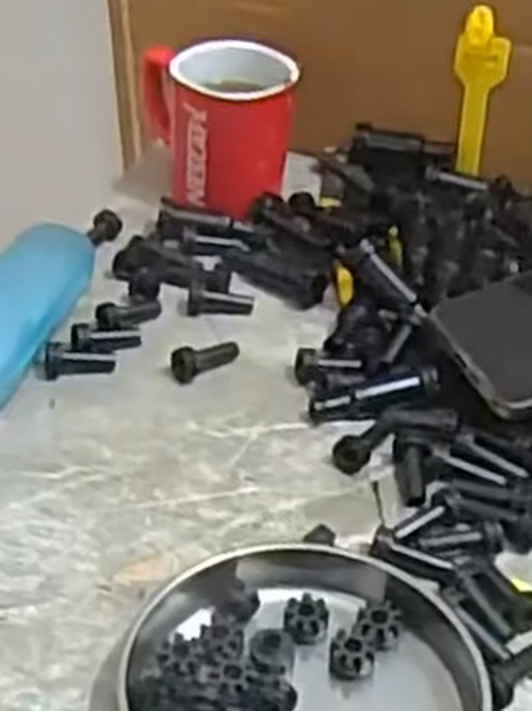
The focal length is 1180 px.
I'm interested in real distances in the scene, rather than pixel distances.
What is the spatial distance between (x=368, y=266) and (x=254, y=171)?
0.12 metres

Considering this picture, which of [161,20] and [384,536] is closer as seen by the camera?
[384,536]

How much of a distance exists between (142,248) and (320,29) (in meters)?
0.20

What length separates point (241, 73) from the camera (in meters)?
0.74

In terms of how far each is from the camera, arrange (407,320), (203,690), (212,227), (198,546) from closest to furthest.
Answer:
(203,690) → (198,546) → (407,320) → (212,227)

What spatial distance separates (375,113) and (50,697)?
0.48 metres

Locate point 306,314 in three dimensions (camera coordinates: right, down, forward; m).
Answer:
(0.023, -0.023, 0.692)

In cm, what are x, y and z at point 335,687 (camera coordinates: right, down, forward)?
(2.9, 14.0, 49.6)

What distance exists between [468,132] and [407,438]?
283 millimetres

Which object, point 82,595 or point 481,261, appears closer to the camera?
point 82,595

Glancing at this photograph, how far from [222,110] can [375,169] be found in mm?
133

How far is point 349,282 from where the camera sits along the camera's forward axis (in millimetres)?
707

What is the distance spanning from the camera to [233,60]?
738 millimetres

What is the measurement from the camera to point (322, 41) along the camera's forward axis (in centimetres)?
80.1

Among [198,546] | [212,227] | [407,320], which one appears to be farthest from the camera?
[212,227]

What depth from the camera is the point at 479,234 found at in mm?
709

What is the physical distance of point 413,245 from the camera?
0.71 meters

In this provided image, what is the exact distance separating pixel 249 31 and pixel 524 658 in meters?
0.48

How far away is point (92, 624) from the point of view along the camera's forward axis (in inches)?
19.75

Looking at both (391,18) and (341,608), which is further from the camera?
(391,18)

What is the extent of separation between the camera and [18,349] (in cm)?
61.4

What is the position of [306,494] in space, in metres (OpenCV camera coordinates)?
(0.019, 0.068, 0.577)

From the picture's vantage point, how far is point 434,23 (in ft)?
2.50
